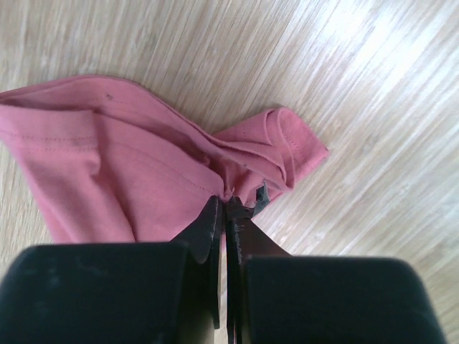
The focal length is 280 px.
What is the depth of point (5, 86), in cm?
18.2
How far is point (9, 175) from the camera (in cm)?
21.3
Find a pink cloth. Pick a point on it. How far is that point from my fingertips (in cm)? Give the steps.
Where the fingertips would meet: pixel (225, 205), depth ~ 14.9 cm
Pink cloth: pixel (118, 168), depth ~ 17.7 cm
Ahead = object depth - fingertip depth = 17.7 - 14.9 = 2.8 cm
Right of the fingertips ~ -6.8 cm
Down from the fingertips ~ -2.0 cm
Straight-line distance = sqrt(ahead**2 + right**2 + down**2) = sqrt(2.8**2 + (-6.8)**2 + (-2.0)**2) = 7.6 cm
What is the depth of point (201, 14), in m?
0.150
